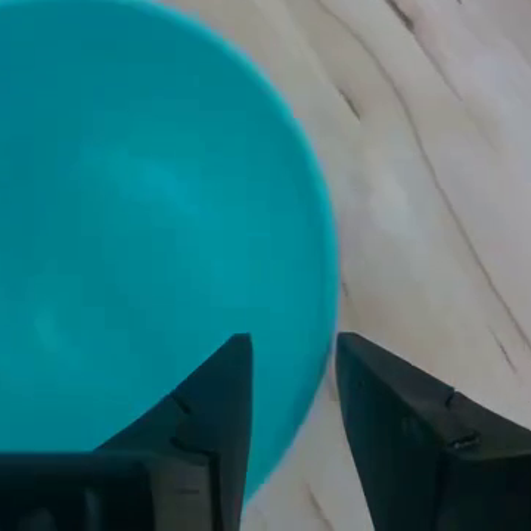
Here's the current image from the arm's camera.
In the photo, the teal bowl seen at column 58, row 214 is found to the left of the gripper.
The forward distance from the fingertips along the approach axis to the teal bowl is 7.7 cm.
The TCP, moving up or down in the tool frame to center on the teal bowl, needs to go 1.2 cm up.
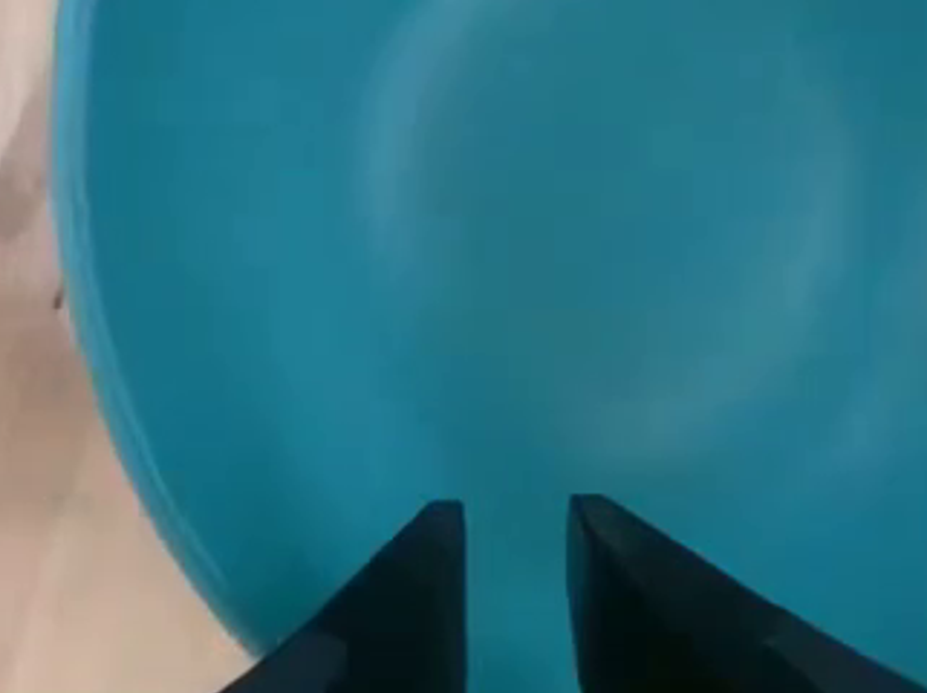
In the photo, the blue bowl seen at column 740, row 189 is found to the right of the gripper.
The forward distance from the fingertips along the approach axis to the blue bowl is 5.5 cm.
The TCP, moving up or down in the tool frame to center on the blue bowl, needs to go 3.2 cm up.
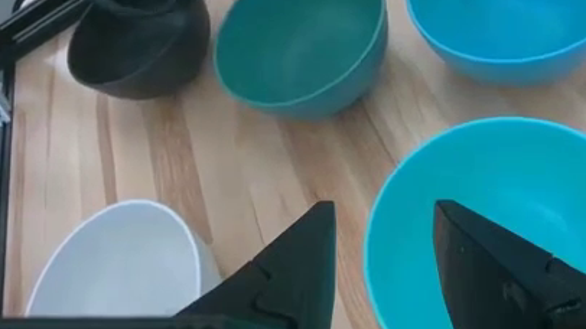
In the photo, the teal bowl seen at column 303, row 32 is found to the left of the gripper.
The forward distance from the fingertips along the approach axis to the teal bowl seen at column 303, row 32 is 34.8 cm.
